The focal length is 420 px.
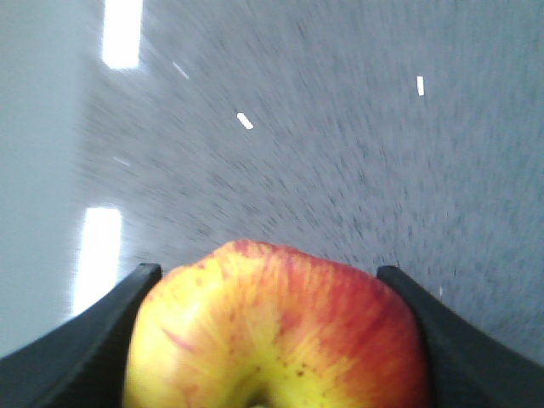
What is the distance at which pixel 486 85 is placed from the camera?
33.1 cm

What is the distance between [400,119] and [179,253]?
0.641 ft

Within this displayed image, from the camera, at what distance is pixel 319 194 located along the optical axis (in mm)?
309

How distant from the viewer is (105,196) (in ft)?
1.051

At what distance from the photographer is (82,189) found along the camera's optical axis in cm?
32.4

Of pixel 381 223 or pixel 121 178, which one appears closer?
pixel 381 223

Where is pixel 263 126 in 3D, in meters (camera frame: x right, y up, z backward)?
(-0.006, 0.051, -0.332)

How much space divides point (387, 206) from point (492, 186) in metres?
0.076

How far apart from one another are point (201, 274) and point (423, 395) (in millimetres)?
49

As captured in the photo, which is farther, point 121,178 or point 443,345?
point 121,178

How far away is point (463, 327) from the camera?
0.280 ft

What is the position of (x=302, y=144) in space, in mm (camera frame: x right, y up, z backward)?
(25, 36, -324)

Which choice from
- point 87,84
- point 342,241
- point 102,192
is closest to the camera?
point 342,241

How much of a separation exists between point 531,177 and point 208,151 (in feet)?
0.778

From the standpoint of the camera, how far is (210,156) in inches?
12.83

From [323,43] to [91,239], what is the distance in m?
0.242

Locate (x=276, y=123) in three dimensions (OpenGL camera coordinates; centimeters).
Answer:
(0.5, 5.3, -33.2)

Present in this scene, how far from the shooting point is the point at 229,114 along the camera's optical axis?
1.108 feet

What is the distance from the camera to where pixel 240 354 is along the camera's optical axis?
0.080 metres

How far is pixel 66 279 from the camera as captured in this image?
30.2 centimetres

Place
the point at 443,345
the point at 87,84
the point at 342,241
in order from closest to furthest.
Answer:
the point at 443,345 < the point at 342,241 < the point at 87,84

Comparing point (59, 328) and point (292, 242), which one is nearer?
point (59, 328)

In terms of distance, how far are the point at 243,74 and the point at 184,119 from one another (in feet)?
0.205
